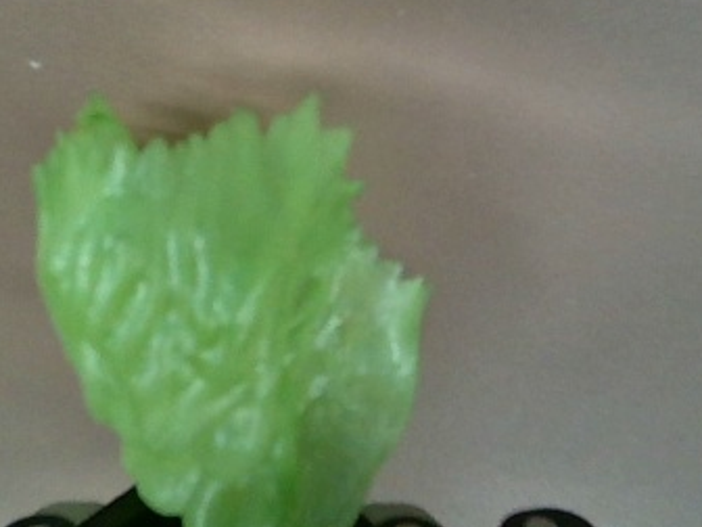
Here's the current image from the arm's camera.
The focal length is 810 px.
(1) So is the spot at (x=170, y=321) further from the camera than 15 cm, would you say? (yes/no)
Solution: no
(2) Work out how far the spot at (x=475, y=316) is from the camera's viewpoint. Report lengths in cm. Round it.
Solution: 16
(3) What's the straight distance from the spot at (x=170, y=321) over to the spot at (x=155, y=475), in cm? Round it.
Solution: 2
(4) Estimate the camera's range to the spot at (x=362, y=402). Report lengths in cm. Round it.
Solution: 12
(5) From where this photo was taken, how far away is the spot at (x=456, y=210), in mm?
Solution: 145
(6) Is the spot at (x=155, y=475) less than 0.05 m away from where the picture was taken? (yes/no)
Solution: no
